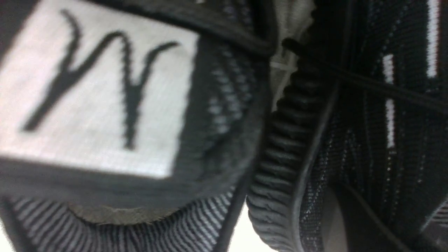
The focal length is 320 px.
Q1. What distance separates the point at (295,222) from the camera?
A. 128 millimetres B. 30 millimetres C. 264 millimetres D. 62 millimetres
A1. A. 128 millimetres

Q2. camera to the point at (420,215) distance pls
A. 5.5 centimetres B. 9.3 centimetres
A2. B. 9.3 centimetres

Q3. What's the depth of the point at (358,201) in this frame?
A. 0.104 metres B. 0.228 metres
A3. A. 0.104 metres

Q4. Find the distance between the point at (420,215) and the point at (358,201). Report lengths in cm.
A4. 1.8 centimetres.

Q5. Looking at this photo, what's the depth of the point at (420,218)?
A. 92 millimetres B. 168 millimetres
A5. A. 92 millimetres

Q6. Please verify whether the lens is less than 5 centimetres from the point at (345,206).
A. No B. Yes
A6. A. No

